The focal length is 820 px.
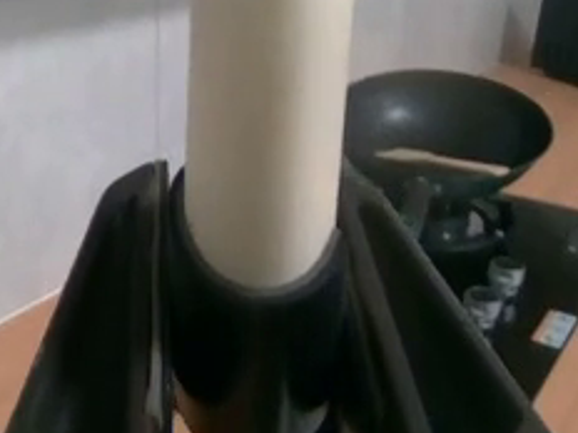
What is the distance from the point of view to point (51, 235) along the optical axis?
850 millimetres

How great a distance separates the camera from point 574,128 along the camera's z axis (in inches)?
55.44

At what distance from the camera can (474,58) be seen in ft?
5.371

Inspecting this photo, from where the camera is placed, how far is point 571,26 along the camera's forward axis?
164.2 centimetres

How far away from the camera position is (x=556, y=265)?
0.946 metres

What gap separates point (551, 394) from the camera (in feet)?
2.350

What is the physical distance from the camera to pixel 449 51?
1530mm

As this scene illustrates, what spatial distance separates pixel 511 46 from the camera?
1.775 meters

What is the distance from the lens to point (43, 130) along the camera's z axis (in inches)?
31.79
